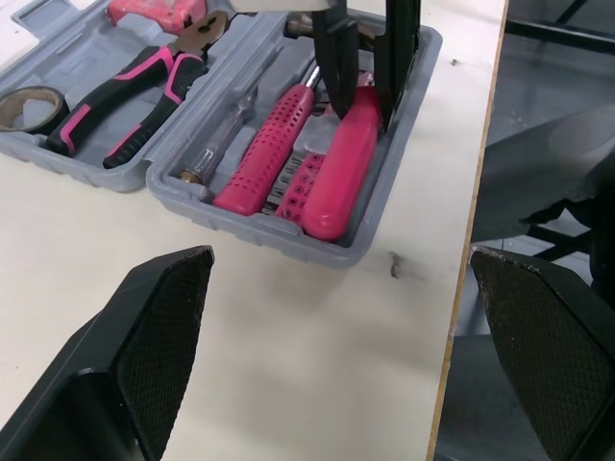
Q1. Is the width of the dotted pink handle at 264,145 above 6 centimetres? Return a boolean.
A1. false

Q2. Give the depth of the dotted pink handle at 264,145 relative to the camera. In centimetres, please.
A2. roughly 21.2 centimetres

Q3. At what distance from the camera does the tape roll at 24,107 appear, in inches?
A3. roughly 9.3 inches

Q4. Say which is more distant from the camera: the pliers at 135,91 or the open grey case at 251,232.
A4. the pliers

